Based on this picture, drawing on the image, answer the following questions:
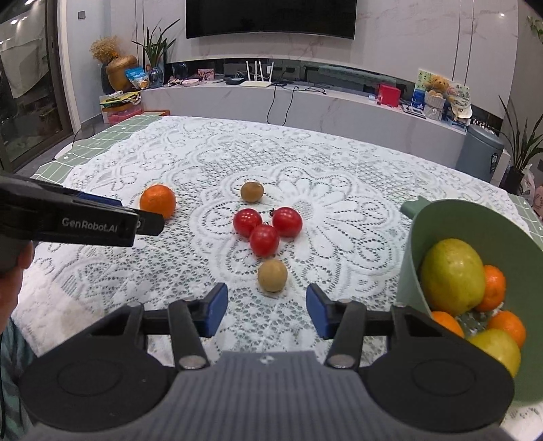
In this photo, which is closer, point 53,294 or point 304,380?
point 304,380

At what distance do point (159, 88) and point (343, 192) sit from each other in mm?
1958

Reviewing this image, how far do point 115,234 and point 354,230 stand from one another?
0.792ft

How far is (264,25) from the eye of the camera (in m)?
1.284

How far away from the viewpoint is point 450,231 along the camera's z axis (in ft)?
0.643

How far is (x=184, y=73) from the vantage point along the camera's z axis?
183.4 centimetres

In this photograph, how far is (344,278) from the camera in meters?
0.228

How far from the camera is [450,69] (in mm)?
1090

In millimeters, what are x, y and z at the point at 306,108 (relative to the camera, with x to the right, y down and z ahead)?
(240, -738, 1428)

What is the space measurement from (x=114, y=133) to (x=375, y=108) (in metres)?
1.344

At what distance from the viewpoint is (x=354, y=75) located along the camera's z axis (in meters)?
1.436

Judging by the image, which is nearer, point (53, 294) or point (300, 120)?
point (53, 294)

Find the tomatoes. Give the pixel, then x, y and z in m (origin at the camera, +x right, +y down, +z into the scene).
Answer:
(266, 227), at (0.000, -0.001, 0.244)

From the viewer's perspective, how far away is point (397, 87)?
1365 millimetres

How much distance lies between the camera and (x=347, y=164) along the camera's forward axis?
1.335 ft

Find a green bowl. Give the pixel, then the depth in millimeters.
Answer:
[437, 224], 191 millimeters

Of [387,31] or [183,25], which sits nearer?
[387,31]

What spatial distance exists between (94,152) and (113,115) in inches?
69.20

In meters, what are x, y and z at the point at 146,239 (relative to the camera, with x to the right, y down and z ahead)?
(-0.135, 0.012, 0.262)
